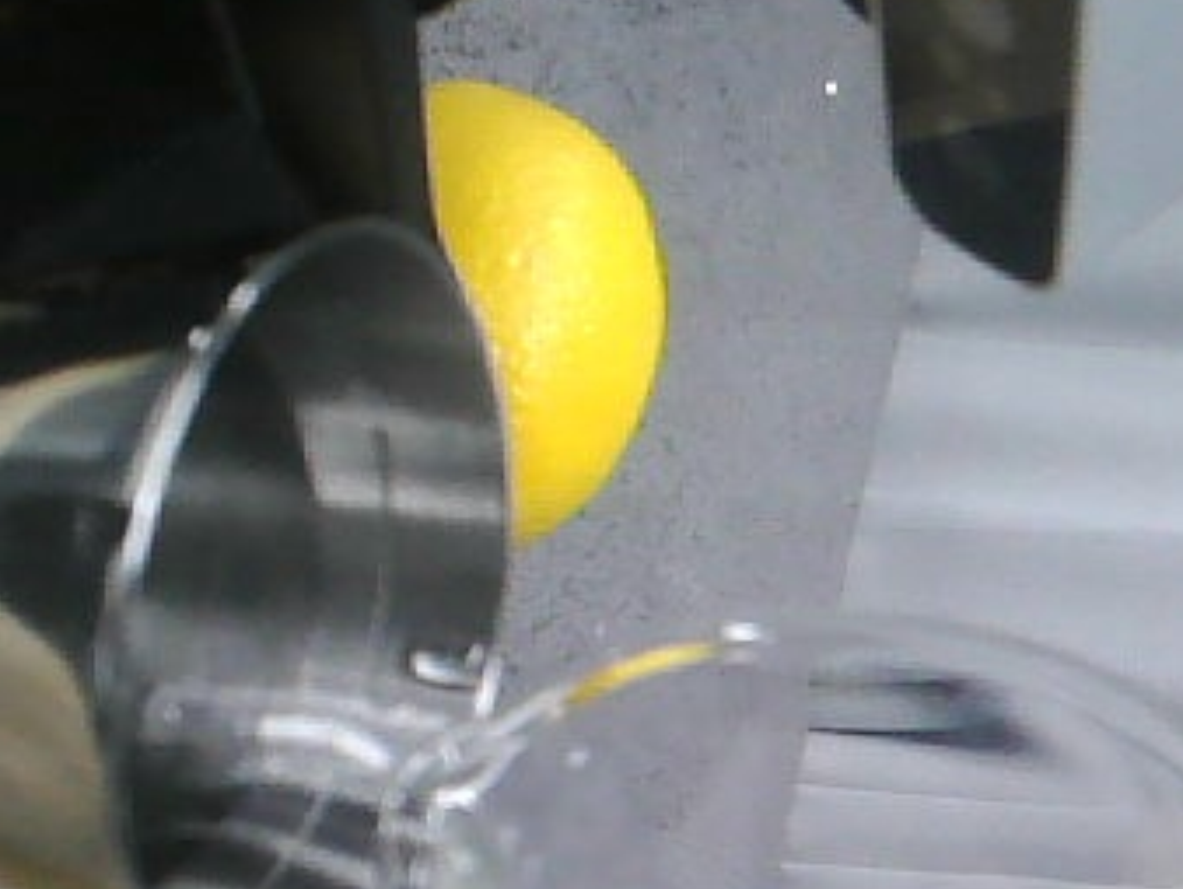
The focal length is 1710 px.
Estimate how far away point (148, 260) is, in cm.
11.0
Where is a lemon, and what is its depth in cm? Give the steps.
Position in the image: (544, 218)
Edge pixels: (512, 91), (610, 474)
Size in the image = √((610 - 512)² + (474 - 91)²) = 395 px
Real size ≈ 6.8 cm
Depth = focal length × real size / size in the image = 1710 × 6.8 / 395 = 29.4 cm
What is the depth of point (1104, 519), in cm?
69.2
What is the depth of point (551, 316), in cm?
28.5
